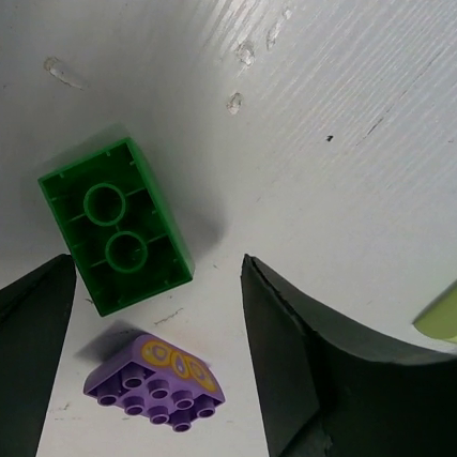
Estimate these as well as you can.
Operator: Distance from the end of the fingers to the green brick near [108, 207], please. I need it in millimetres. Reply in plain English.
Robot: The green brick near [108, 207] sits 30 mm from the gripper's fingertips.
